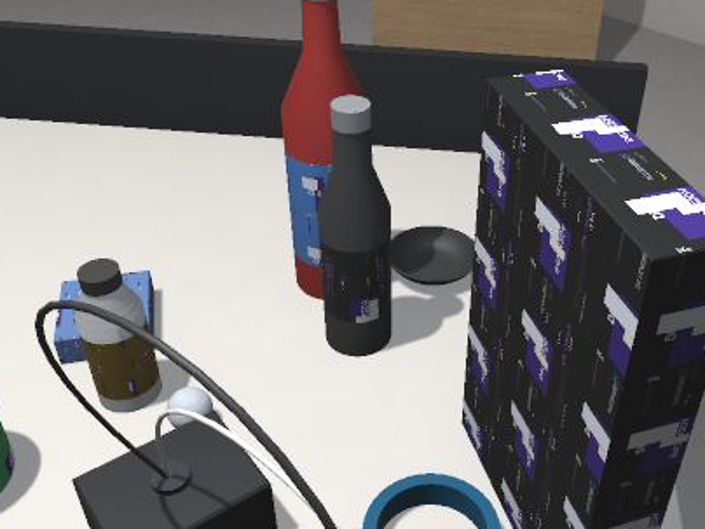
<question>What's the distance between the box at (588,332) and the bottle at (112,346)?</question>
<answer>38.6 cm.</answer>
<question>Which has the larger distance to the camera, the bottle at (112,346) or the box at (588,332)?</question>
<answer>The bottle.</answer>
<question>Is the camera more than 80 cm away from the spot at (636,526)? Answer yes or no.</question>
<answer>No.</answer>
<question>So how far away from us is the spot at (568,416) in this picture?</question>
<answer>44.6 cm.</answer>
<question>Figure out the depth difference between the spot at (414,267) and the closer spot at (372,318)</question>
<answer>11.7 cm.</answer>
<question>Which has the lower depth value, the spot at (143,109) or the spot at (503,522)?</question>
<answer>The spot at (503,522).</answer>
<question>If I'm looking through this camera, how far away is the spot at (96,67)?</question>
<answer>104.1 cm.</answer>
